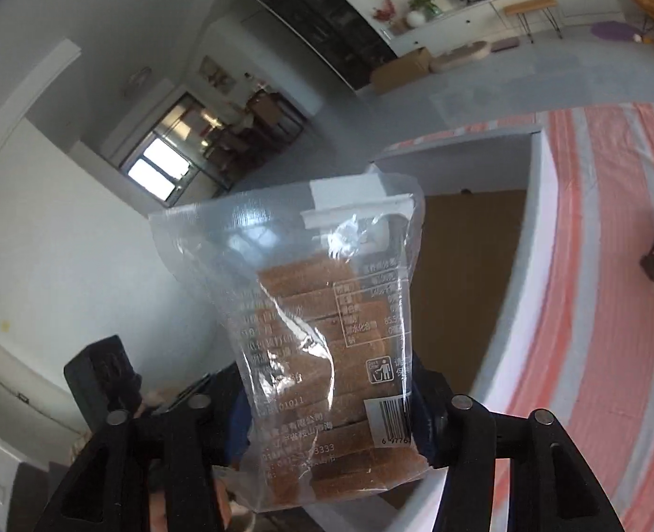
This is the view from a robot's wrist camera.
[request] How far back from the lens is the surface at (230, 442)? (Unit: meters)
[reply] 0.07
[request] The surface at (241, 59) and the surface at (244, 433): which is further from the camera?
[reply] surface at (241, 59)
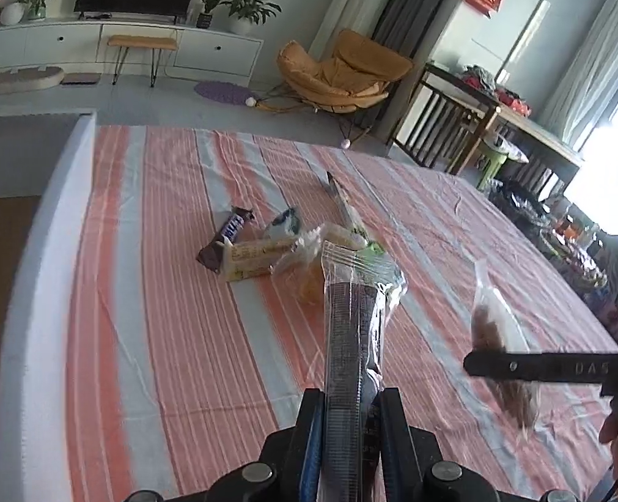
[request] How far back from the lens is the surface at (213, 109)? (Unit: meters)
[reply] 2.18
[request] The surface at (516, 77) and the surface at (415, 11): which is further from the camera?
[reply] surface at (516, 77)
